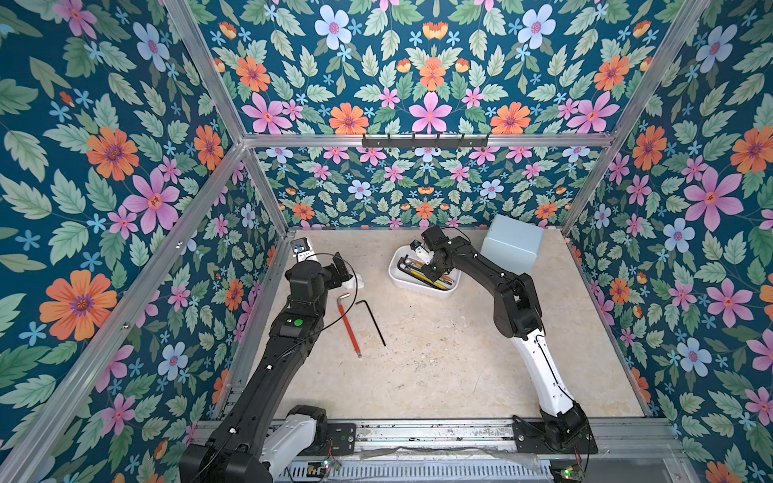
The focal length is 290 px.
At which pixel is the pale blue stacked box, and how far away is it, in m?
(516, 244), 0.957 m
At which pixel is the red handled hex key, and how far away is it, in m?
(340, 307), 1.000 m
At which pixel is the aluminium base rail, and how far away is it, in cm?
(523, 442), 74.5 cm
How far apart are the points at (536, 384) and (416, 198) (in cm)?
75.3
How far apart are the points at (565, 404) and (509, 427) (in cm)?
19.1
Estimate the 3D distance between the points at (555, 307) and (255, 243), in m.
1.087
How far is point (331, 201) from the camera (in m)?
1.158
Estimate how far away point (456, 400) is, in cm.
82.0
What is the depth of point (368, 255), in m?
1.145
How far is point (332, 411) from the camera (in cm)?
81.1
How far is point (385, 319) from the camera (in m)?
0.969
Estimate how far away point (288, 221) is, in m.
1.242
